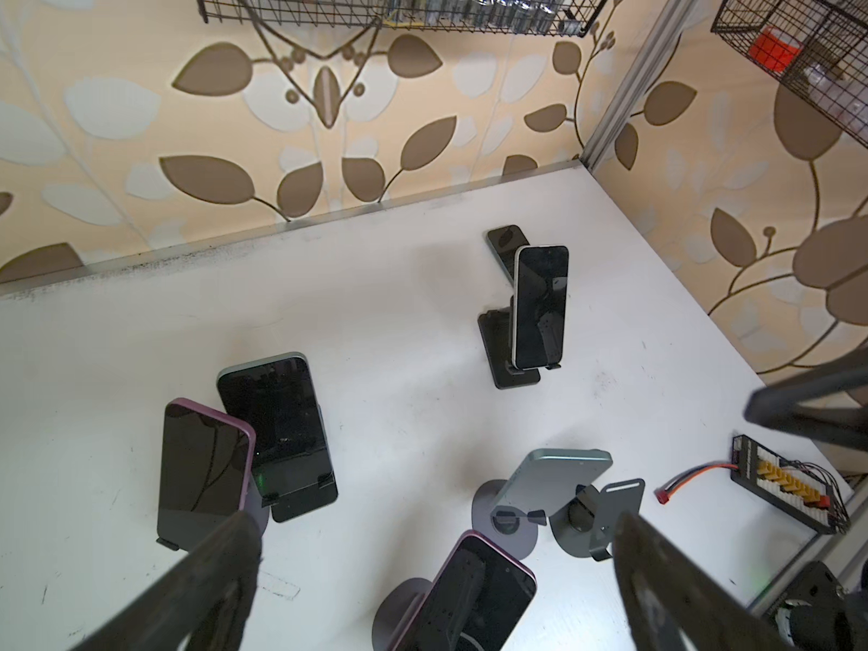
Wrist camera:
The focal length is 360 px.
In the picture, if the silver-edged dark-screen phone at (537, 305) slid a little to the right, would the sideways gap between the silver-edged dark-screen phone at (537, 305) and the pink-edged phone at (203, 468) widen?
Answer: Yes
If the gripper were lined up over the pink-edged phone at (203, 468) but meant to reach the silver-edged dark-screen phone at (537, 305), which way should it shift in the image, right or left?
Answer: Right
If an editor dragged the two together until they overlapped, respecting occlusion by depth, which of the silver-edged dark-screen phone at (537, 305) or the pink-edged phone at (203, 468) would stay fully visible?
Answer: The pink-edged phone
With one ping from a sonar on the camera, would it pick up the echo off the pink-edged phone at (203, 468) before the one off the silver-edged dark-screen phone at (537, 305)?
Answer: Yes
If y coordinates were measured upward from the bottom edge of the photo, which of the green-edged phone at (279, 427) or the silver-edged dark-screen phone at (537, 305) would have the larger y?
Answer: The silver-edged dark-screen phone
